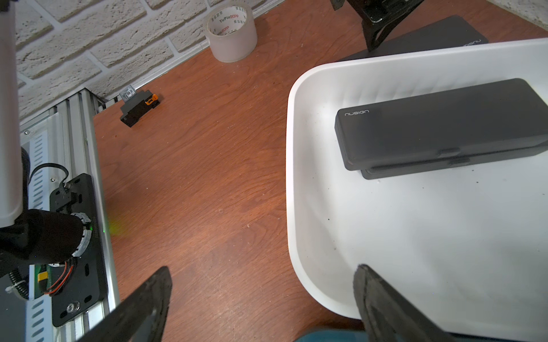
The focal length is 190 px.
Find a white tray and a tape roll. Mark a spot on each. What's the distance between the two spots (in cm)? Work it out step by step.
White tray: at (448, 230), depth ≈ 21.0 cm
Tape roll: at (229, 24), depth ≈ 39.8 cm
Offset across the image ≈ 43.8 cm
Depth offset = 39.8 - 21.0 = 18.8 cm
Total distance = √(offset across the image² + depth offset²) = √(43.8² + 18.8²) = 47.7 cm
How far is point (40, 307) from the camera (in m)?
0.26
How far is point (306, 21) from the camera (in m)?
0.38
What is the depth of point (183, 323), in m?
0.23
